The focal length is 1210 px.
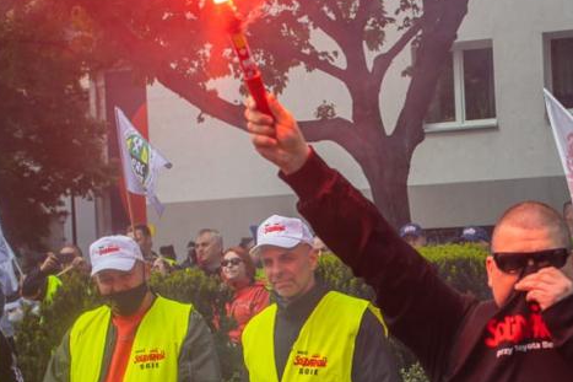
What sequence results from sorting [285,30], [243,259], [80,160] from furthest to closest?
[80,160]
[285,30]
[243,259]

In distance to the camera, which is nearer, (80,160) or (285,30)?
(285,30)

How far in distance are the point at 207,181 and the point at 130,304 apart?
700 inches

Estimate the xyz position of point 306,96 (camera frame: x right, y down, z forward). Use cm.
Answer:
(35, -169, 2160)

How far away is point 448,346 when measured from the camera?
10.6 ft

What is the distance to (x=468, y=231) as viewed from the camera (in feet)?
40.1

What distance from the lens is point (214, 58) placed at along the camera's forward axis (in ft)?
43.3

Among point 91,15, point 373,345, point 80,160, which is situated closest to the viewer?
point 373,345

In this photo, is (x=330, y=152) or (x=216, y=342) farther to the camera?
(x=330, y=152)

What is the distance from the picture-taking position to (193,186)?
23.4 meters

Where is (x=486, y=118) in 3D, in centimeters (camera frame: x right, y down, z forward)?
(358, -130, 2158)

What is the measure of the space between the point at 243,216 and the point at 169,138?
227 centimetres

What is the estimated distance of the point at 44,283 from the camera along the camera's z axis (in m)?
10.1

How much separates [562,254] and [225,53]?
32.7 ft

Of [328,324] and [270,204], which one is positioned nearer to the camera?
[328,324]

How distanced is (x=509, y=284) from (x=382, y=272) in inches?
13.1

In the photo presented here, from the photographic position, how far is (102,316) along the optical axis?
5.69 meters

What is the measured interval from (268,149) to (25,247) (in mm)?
25801

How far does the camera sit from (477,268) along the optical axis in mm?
8205

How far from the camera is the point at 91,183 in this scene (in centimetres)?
2663

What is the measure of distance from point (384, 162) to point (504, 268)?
10592 mm

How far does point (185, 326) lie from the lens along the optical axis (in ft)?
18.2

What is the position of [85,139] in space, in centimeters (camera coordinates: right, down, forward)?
(-441, -113, 2660)
